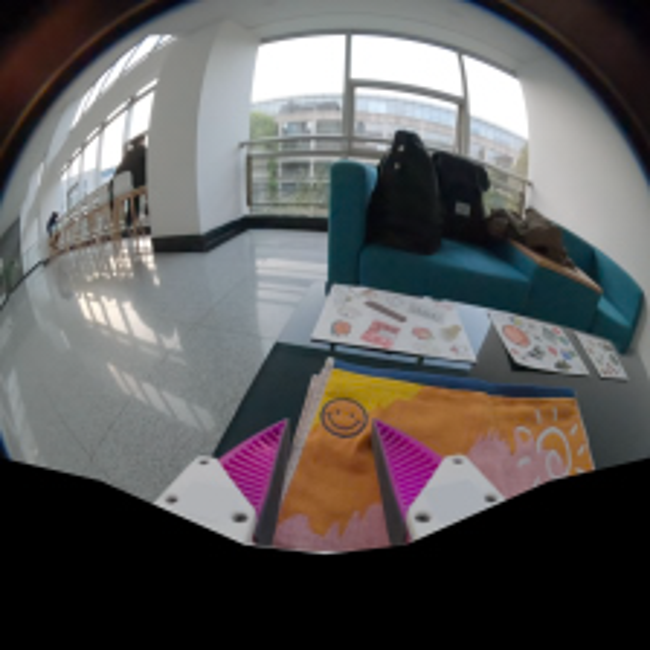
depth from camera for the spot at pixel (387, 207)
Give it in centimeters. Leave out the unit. 63.0
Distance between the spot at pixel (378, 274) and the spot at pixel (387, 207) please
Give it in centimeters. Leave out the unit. 19.2
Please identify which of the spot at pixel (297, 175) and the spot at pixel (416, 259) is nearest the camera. spot at pixel (416, 259)
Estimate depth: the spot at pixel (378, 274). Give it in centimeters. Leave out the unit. 69.8
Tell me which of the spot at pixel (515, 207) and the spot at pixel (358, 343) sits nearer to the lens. spot at pixel (358, 343)
